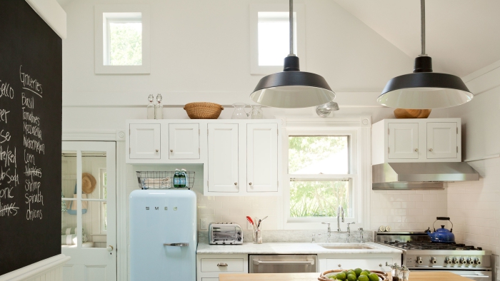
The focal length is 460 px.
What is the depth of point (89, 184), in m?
4.953
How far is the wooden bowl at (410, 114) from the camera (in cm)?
480.5
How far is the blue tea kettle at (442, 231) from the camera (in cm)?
478.1
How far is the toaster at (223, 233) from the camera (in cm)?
475.0
